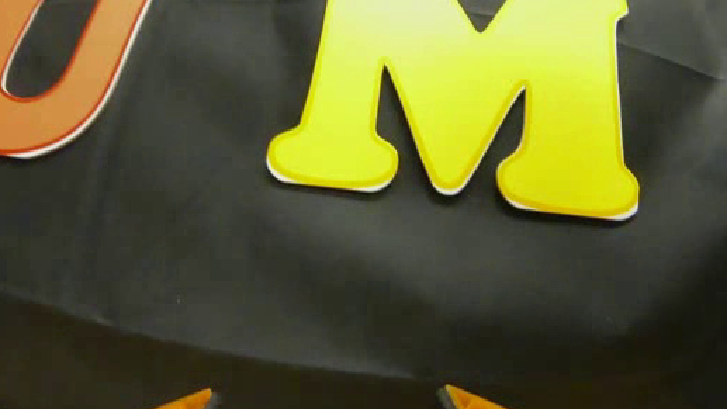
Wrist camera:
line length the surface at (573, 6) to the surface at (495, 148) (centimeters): 21.2
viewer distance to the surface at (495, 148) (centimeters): 34.8
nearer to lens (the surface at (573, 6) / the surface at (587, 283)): surface at (587, 283)
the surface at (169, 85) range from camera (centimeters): 34.7
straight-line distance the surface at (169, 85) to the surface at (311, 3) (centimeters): 15.3
